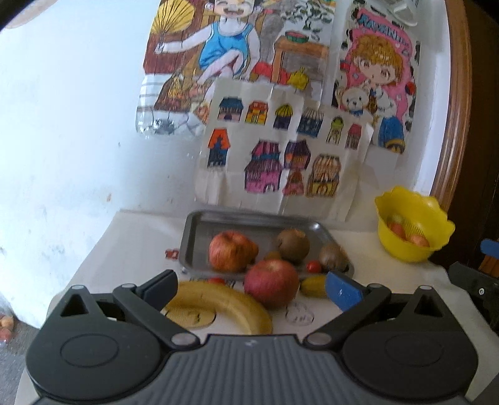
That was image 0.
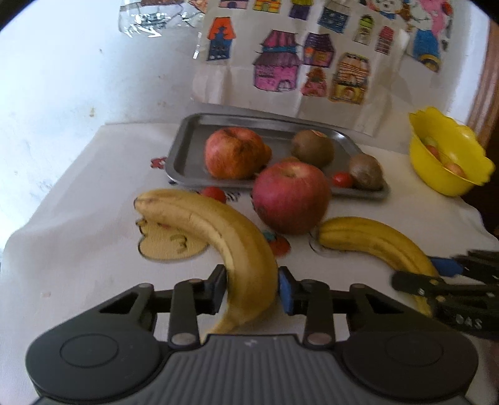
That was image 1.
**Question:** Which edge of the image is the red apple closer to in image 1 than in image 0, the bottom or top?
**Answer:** top

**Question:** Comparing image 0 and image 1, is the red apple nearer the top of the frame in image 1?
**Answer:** yes

